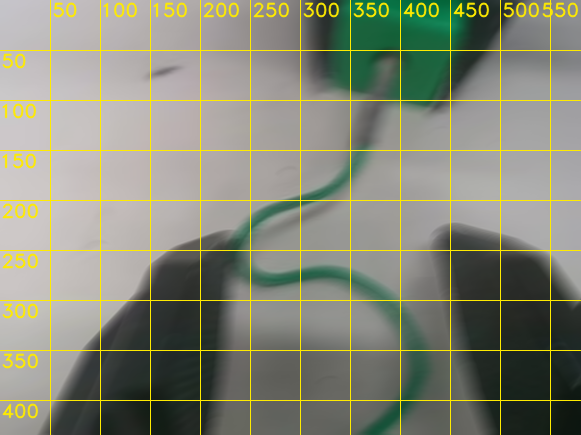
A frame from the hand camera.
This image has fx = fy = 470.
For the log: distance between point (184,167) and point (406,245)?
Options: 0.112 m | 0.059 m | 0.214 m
0.059 m
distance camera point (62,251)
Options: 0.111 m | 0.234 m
0.111 m
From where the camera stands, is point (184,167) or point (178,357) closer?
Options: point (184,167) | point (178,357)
point (178,357)
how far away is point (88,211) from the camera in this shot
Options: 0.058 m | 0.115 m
0.115 m
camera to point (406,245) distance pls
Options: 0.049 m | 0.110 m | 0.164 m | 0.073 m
0.110 m
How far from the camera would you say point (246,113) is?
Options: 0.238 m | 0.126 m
0.126 m
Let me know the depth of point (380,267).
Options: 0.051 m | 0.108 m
0.108 m
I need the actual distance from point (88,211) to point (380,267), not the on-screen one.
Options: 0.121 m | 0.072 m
0.072 m
